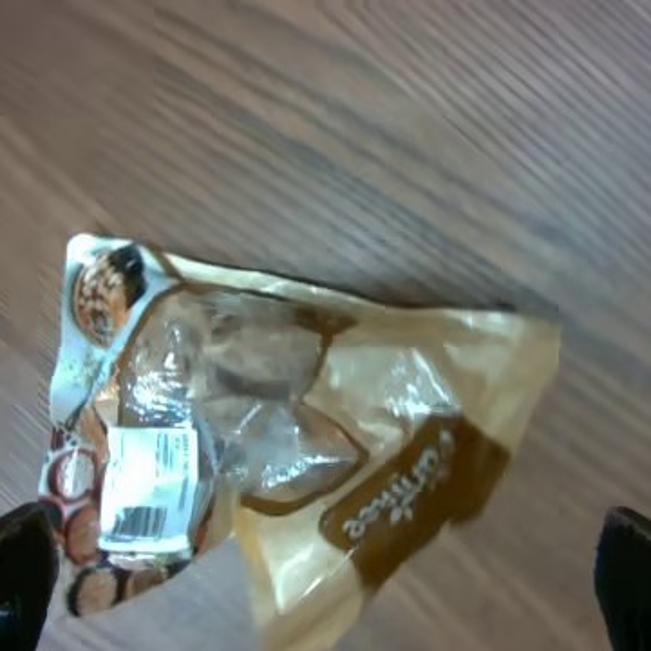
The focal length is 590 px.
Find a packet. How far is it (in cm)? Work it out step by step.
Pixel: (293, 416)
Edges: (52, 418), (486, 495)
Size in the image = √((486 - 52)² + (495 - 418)²) = 441 px
Real size ≈ 19.4 cm
Distance from the camera = focal length · real size / size in the image = 590 · 19.4 / 441 = 26.0 cm
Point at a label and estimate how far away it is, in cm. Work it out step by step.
Pixel: (425, 490)
Edges: (387, 463), (443, 525)
Size in the image = √((443 - 387)² + (525 - 463)²) = 84 px
Real size ≈ 3.4 cm
Distance from the camera = focal length · real size / size in the image = 590 · 3.4 / 84 = 23.9 cm
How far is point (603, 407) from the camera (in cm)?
23.5
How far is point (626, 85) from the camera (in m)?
0.215
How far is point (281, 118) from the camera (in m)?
0.238
